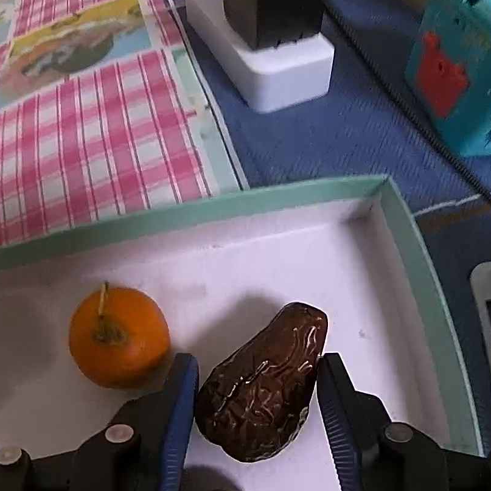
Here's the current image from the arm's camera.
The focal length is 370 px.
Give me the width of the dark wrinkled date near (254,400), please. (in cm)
2.8 centimeters
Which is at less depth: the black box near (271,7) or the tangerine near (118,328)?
The tangerine
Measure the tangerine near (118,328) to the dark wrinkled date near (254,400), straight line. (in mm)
46 millimeters
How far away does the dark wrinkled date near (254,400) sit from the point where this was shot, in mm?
101 millimeters
